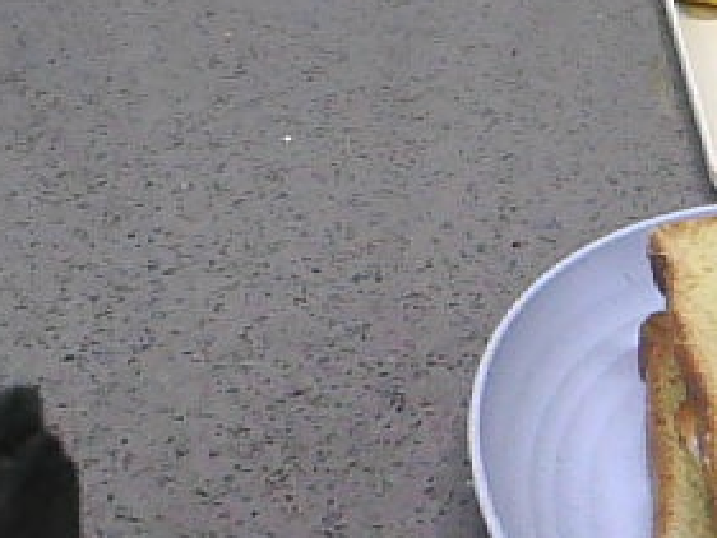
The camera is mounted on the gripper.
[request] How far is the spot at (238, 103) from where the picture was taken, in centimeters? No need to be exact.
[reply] 51 centimeters
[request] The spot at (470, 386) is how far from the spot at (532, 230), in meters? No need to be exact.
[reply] 0.09 meters
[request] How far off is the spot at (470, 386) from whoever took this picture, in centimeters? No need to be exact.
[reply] 36 centimeters
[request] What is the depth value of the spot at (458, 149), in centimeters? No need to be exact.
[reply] 48 centimeters
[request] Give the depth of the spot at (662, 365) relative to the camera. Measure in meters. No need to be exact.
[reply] 0.33 meters
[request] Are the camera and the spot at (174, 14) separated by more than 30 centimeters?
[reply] Yep
